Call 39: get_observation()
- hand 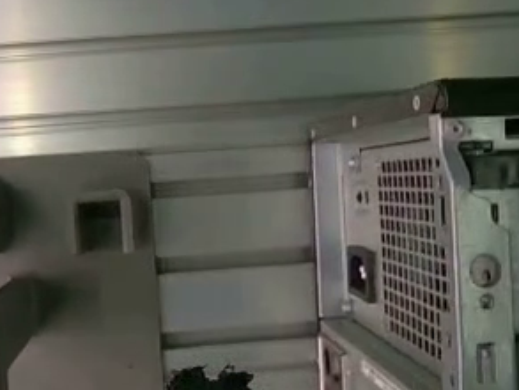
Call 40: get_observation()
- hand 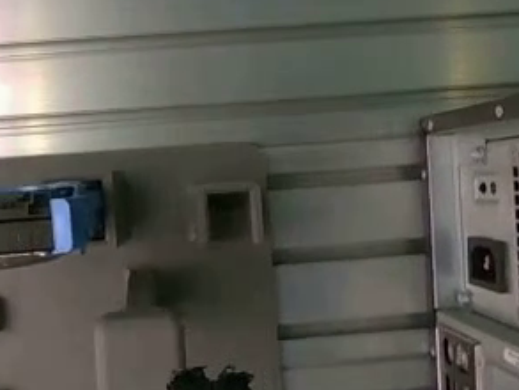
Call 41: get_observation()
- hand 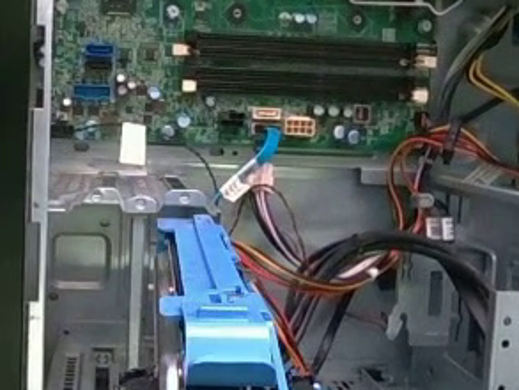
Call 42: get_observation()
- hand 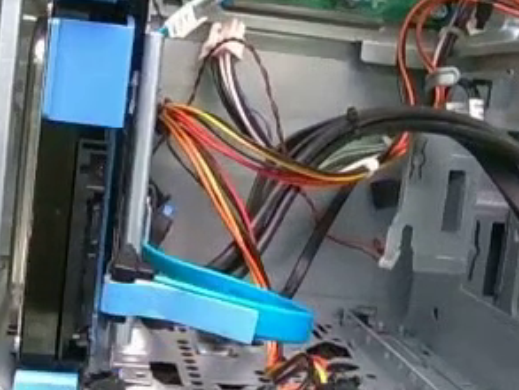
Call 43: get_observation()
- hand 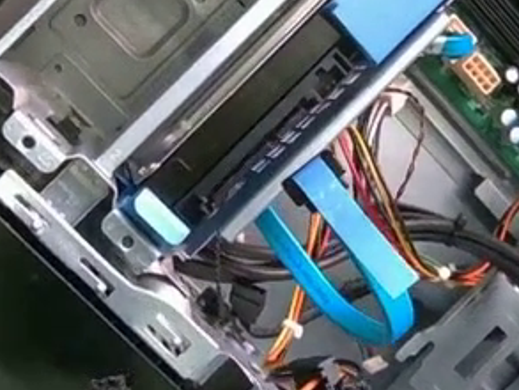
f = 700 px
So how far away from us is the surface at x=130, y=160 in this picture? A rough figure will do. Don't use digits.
One hundred eighty-eight millimetres.

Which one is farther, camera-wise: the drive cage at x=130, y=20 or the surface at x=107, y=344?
The drive cage at x=130, y=20.

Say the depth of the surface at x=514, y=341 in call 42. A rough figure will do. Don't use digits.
Two hundred eighty-four millimetres.

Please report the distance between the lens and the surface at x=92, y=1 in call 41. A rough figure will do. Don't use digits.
Four hundred millimetres.

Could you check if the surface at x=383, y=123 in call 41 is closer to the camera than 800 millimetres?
Yes.

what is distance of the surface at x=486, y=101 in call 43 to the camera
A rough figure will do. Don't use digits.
Three hundred fifty-three millimetres.

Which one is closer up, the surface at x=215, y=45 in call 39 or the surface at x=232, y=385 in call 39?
The surface at x=232, y=385 in call 39.

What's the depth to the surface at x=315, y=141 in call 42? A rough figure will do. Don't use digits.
Two hundred ninety-nine millimetres.

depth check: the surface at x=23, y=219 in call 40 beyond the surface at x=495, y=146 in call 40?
No.

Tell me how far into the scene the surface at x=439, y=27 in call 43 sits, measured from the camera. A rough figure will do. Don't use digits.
Two hundred two millimetres.

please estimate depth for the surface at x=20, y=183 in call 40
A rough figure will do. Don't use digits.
Three hundred fifty-four millimetres.

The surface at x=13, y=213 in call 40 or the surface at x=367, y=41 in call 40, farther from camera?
The surface at x=367, y=41 in call 40.

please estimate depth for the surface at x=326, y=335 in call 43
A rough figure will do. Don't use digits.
Three hundred sixty-eight millimetres.

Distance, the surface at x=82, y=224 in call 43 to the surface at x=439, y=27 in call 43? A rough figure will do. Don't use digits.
One hundred fourteen millimetres.

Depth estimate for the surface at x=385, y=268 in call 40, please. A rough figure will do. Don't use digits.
Three hundred eighty-nine millimetres.

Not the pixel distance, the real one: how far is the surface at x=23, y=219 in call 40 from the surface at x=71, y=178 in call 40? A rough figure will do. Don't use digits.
One hundred fifty-one millimetres.

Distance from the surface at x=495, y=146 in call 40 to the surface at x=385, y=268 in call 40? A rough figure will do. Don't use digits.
Eighty-eight millimetres.

